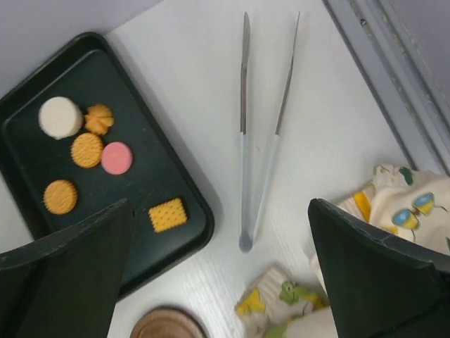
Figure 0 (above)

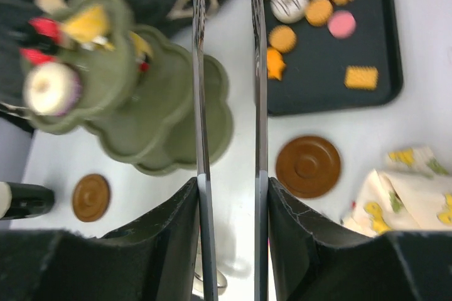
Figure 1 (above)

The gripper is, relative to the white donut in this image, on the right.
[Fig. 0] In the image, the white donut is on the left.
